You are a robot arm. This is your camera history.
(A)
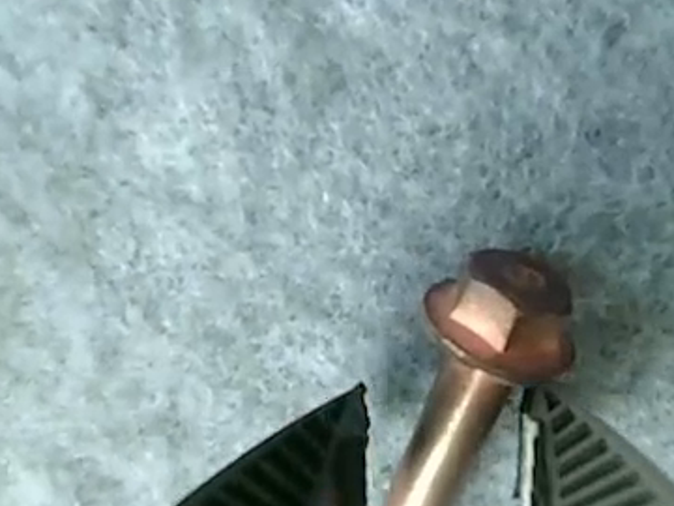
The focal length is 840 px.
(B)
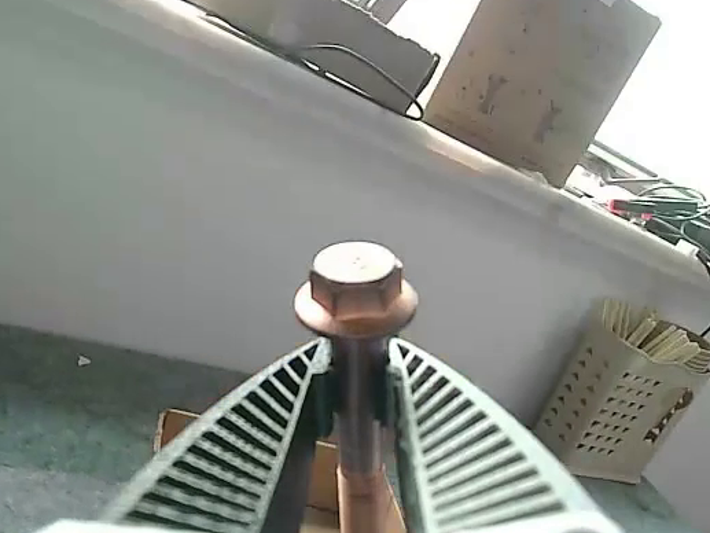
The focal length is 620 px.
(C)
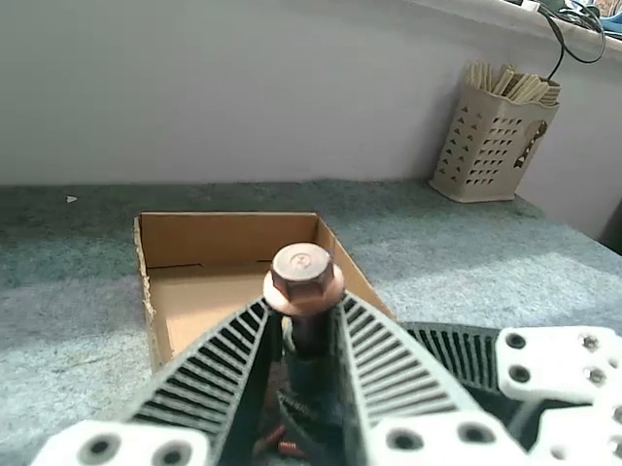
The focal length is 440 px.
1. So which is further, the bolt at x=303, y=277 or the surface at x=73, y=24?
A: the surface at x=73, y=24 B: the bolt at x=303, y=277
A
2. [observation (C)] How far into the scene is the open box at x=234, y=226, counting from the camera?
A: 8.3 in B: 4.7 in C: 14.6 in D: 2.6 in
C
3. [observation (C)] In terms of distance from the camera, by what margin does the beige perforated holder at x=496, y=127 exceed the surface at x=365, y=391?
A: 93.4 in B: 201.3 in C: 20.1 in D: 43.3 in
C
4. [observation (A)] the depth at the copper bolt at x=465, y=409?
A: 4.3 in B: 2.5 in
A
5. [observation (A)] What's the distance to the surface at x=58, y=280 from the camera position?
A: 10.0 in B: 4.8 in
B
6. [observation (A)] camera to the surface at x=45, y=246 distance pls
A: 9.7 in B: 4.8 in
B
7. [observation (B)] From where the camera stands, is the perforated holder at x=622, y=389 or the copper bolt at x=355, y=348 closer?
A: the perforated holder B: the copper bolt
B
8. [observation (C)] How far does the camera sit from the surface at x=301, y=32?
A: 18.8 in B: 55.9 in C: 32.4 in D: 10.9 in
A
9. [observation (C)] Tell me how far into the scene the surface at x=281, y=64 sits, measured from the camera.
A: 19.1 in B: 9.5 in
A
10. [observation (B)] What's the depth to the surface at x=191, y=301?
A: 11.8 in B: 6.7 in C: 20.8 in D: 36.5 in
C
